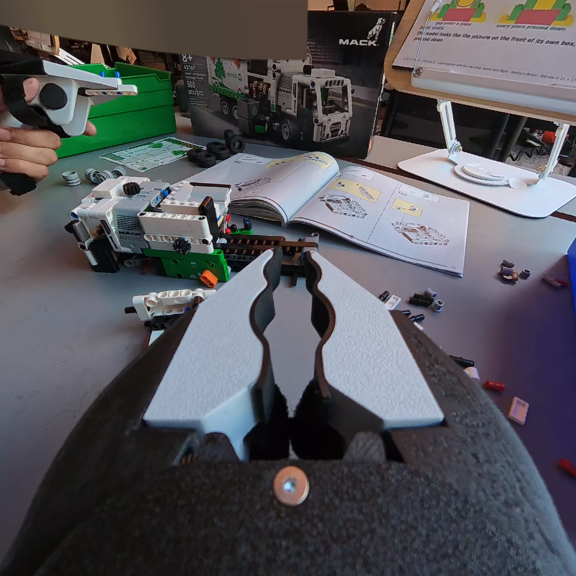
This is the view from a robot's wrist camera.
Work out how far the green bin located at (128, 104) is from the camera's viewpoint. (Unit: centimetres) 52.1cm
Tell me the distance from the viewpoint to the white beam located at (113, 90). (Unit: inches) 13.3in
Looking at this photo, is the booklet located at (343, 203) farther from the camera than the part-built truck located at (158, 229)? yes
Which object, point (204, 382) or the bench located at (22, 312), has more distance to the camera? the bench located at (22, 312)
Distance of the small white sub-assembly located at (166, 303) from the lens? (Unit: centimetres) 21.2cm
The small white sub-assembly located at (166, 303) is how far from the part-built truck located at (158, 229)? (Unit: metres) 0.065m
